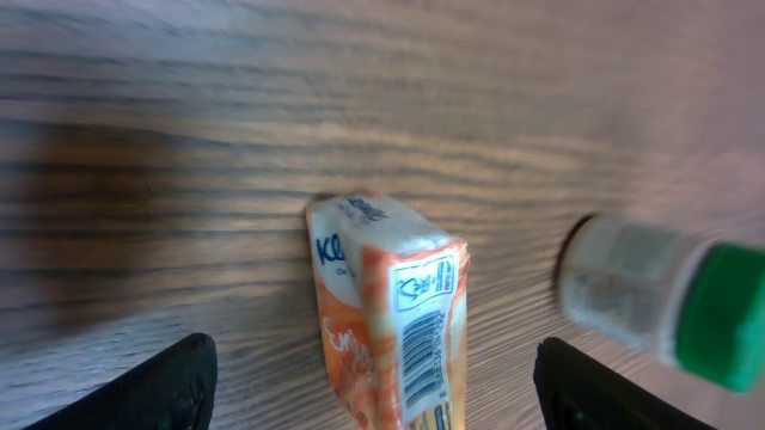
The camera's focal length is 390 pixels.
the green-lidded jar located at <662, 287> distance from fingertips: 15 cm
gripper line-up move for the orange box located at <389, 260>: Right: 0 cm, up: 3 cm
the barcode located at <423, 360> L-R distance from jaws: Right: 1 cm
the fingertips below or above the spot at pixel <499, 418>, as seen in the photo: Above
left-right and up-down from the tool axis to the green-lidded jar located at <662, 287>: Right: 13 cm, down: 3 cm
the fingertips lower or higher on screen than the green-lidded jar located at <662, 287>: Lower
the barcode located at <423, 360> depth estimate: 9 cm
